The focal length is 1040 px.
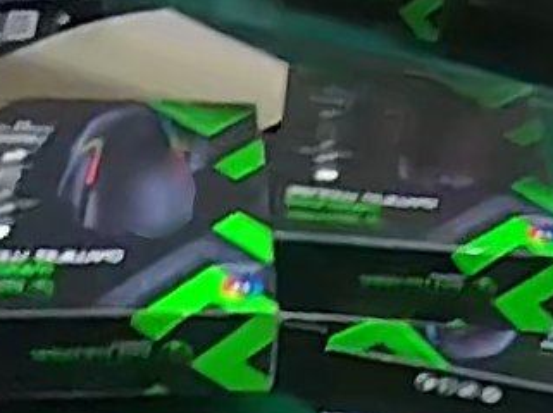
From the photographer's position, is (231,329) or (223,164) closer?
(231,329)

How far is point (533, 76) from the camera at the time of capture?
0.899 m

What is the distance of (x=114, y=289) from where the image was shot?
1.584 feet

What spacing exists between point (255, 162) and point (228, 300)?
110 mm

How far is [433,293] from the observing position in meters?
0.533

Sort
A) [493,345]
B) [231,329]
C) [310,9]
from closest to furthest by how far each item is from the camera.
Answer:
[231,329], [493,345], [310,9]

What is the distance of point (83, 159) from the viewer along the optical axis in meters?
0.562

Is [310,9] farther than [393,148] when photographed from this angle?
Yes

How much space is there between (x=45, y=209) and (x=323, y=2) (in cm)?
50.0

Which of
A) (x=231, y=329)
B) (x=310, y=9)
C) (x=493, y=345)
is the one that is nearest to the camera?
(x=231, y=329)

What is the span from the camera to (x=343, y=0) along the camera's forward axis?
96.3cm

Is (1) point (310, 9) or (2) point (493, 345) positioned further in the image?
(1) point (310, 9)

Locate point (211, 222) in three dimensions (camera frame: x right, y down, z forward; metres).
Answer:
(-0.032, 0.009, 0.526)

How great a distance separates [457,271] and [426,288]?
0.018 meters

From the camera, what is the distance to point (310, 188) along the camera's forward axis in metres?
0.555

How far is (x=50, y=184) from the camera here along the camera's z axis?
0.543 meters

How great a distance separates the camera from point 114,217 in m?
0.524

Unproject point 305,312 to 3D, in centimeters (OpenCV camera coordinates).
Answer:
(1.5, 5.6, 54.6)

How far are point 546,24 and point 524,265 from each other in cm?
40.5

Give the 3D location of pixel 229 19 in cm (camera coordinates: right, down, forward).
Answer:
(-4.2, -17.4, 100.6)

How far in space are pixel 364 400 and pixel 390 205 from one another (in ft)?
0.354

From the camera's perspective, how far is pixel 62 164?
1.831 feet

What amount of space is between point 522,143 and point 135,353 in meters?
0.267
